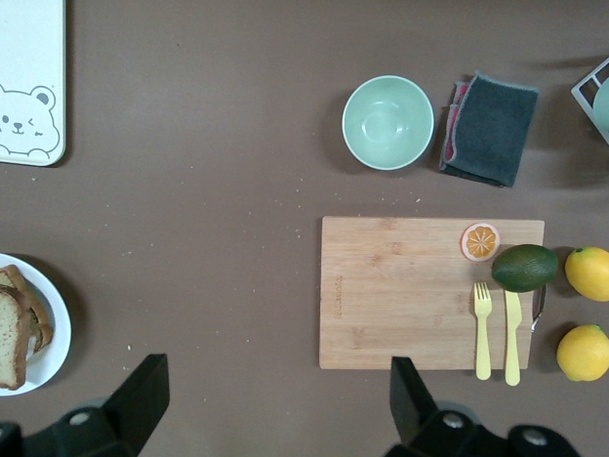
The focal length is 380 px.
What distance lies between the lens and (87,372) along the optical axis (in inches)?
23.75

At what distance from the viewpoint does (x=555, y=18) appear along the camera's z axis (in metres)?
0.520

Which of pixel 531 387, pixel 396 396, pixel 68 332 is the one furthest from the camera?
pixel 531 387

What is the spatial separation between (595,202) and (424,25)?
14.42 inches

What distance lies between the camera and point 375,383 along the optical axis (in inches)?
23.68

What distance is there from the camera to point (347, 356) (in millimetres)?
582

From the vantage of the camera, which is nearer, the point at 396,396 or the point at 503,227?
the point at 396,396

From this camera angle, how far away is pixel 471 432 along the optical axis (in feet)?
0.327

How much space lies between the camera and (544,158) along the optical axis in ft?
1.799

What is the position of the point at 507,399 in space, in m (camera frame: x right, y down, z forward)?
(0.331, 0.278, 0.605)

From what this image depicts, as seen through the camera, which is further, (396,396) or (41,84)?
(41,84)

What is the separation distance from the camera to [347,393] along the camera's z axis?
23.80 inches

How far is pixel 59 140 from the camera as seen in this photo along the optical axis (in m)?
0.542

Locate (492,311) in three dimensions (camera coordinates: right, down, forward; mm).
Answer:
(285, 127, 567)

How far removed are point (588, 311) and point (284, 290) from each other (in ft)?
1.570

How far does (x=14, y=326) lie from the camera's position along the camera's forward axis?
52.7cm

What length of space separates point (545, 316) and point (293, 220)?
0.423 m

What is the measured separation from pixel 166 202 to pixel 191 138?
10.2 cm

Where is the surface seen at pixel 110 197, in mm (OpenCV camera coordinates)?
(-288, -46, 560)

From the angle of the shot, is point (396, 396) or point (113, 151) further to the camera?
point (113, 151)

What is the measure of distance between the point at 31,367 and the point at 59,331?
0.078 metres

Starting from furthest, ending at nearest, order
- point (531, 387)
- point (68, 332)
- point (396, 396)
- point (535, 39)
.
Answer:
1. point (531, 387)
2. point (68, 332)
3. point (535, 39)
4. point (396, 396)

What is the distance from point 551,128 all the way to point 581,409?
45.6 centimetres
